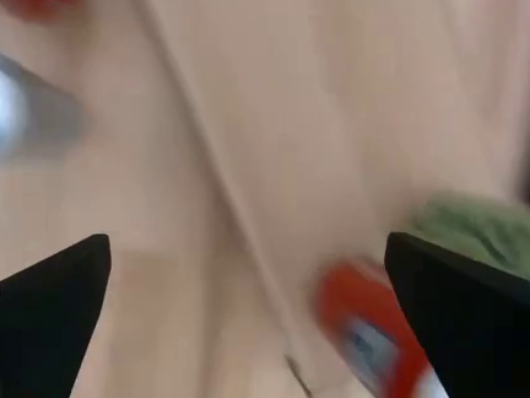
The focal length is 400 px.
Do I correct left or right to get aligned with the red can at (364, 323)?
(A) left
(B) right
(B)
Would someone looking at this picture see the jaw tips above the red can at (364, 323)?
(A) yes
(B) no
(A)
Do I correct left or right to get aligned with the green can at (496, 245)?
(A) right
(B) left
(A)
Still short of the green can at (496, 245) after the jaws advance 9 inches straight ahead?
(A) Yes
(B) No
(B)
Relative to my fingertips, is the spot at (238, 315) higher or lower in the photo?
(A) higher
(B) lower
(B)
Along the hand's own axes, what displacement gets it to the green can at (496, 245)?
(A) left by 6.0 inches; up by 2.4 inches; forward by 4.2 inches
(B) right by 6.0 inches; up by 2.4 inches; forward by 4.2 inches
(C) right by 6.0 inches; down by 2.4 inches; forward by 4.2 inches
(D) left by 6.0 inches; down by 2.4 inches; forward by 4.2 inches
(C)
